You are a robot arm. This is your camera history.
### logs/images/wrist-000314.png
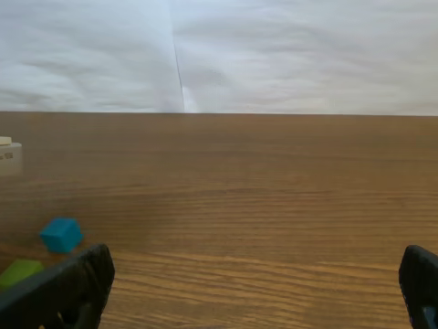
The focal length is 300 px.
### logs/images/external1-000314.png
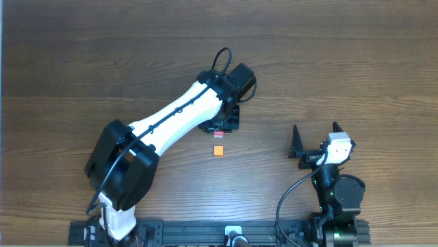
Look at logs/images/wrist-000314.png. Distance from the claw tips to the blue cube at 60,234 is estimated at thirty-one centimetres.
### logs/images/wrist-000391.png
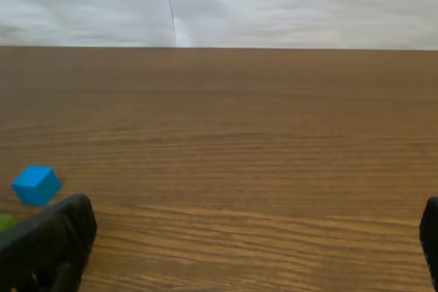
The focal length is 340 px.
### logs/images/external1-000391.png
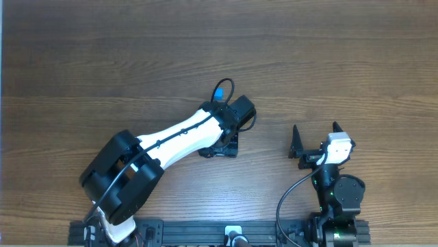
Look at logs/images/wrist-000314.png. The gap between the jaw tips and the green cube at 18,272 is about twenty-nine centimetres.
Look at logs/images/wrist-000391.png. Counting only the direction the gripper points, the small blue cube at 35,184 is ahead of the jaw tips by seventeen centimetres.
